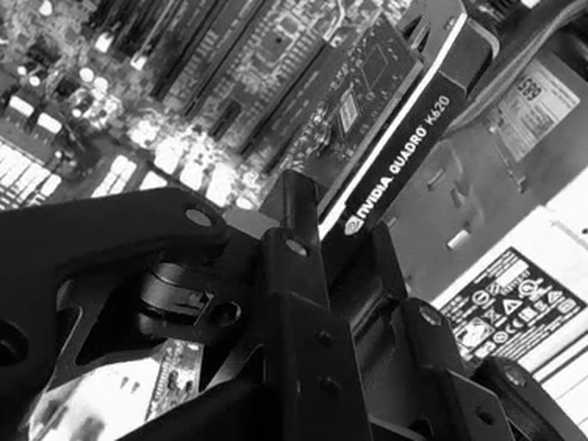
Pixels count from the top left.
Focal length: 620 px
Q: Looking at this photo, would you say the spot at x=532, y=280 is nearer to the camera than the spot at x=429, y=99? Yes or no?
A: no
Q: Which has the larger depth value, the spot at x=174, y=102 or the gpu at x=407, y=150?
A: spot at x=174, y=102
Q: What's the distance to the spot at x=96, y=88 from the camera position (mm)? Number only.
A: 374
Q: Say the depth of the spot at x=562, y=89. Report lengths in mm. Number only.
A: 282
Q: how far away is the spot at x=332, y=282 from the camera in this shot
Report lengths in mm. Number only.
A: 143
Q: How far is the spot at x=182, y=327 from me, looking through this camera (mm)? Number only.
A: 108
